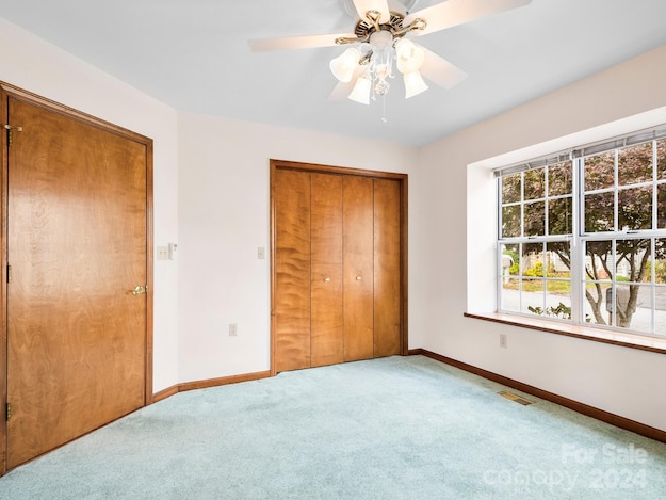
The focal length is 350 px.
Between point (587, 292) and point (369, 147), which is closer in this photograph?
point (587, 292)

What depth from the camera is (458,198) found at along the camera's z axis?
357 cm

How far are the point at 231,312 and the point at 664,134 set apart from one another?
3470 millimetres

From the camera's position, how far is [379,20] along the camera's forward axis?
146 cm

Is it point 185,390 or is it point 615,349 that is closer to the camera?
point 615,349

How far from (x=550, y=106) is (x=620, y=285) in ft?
4.70

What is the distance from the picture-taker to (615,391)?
91.6 inches

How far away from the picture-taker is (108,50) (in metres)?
2.10

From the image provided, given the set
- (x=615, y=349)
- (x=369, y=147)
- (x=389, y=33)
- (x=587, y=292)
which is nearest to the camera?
(x=389, y=33)

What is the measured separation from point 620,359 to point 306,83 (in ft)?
9.25

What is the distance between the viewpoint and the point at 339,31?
6.23 ft

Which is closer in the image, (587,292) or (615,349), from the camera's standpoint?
(615,349)

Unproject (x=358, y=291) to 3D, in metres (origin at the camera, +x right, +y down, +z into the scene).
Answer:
(0.28, 0.45, 3.80)

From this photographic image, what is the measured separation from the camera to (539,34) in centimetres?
194

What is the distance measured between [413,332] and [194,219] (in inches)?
103

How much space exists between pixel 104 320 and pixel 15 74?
1.53 metres

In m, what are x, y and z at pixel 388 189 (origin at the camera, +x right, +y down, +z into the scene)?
(0.63, -0.69, 3.98)

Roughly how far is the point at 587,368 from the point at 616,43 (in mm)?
2079

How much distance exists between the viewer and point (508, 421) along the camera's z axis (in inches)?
93.4

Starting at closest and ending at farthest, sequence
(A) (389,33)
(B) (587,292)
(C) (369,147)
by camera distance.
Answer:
(A) (389,33) < (B) (587,292) < (C) (369,147)

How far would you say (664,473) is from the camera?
1804mm

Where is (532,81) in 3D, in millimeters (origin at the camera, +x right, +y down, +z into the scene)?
(1402, -1186, 2485)

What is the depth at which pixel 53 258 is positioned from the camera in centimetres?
208
